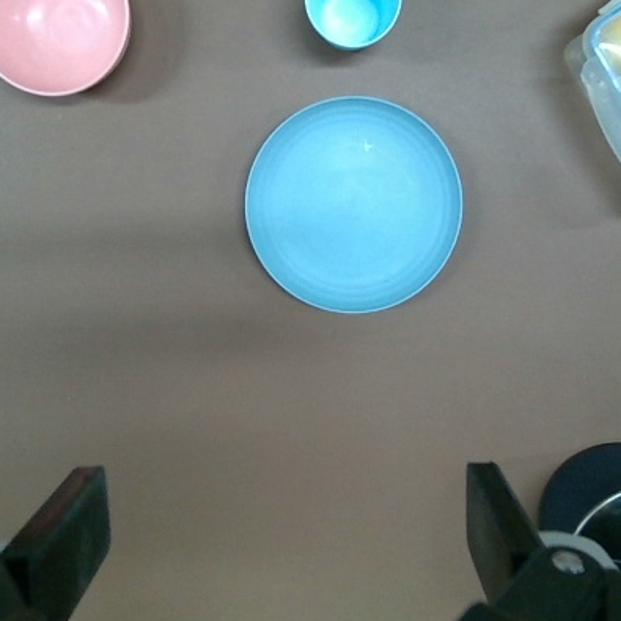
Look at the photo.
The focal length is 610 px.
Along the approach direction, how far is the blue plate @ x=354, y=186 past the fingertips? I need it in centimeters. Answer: 42.7
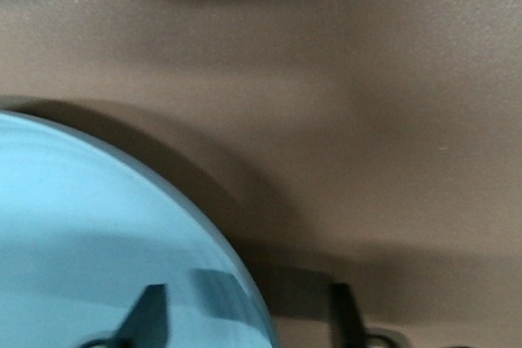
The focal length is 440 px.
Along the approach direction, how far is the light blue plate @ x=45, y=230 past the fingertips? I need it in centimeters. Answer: 1.1
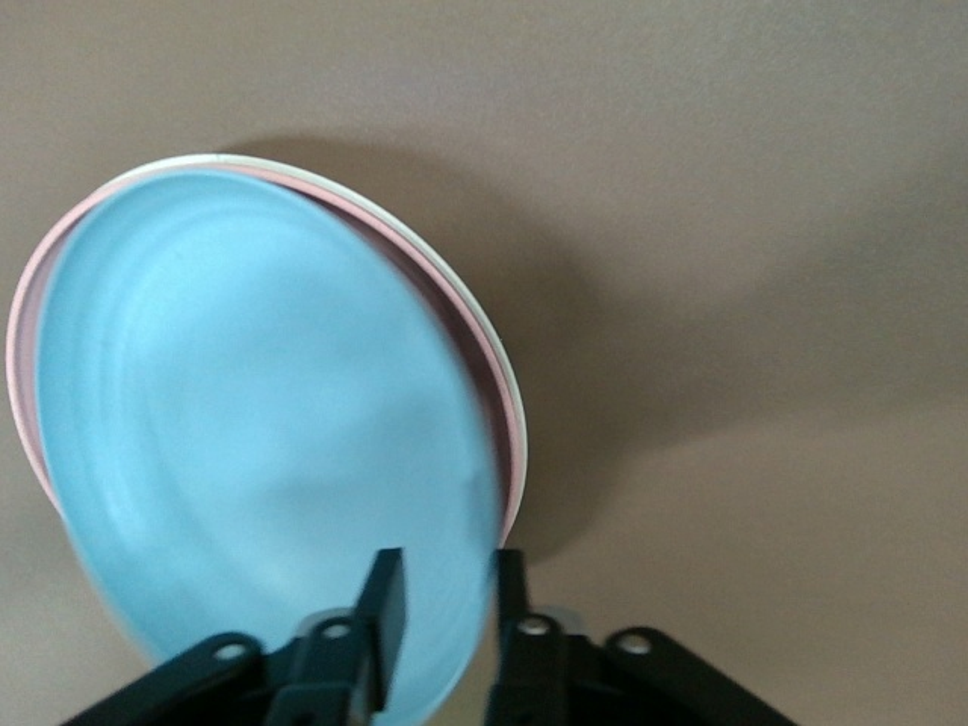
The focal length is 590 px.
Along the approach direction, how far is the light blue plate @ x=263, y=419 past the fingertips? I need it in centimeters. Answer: 6.2
